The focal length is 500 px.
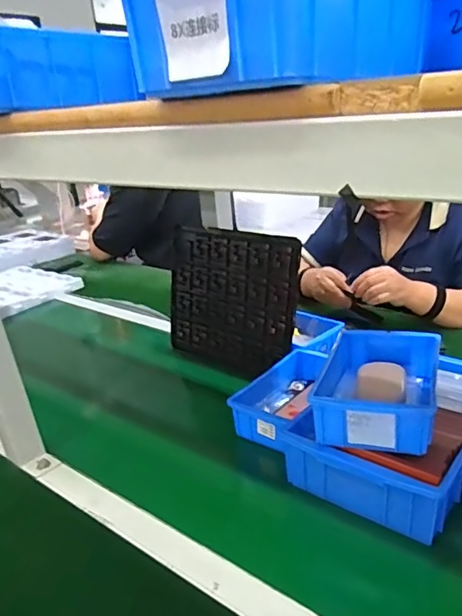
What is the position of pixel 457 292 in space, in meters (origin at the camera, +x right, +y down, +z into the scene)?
(0.460, -0.029, 0.997)

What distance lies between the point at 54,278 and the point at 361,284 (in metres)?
0.975

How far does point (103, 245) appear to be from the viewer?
1.748 m

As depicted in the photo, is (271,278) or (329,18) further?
(271,278)

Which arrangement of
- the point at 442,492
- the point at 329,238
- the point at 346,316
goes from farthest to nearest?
the point at 329,238 > the point at 346,316 > the point at 442,492

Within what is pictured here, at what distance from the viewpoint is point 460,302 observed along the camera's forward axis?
987 millimetres

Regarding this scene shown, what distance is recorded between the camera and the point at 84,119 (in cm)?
42.2

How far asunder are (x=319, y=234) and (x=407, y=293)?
0.400 metres

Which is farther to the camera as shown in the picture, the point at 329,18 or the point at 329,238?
the point at 329,238

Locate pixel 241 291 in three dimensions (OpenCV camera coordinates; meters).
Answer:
(0.020, -0.025, 0.905)

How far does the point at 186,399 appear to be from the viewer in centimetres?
110.0

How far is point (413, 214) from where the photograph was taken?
3.778 feet

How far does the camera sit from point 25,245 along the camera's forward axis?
189.6 centimetres

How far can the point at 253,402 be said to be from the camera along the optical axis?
0.755 metres

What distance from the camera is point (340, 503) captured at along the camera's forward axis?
567 mm

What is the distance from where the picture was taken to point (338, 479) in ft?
1.841

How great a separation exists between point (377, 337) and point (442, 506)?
25.2cm

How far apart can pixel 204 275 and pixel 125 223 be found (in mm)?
825

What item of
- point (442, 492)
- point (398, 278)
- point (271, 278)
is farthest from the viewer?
point (398, 278)

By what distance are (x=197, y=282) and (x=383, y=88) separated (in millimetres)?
728

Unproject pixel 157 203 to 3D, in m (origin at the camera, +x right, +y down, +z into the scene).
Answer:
(-0.230, -0.320, 1.674)

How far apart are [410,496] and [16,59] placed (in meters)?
0.562

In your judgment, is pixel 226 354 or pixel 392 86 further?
pixel 226 354
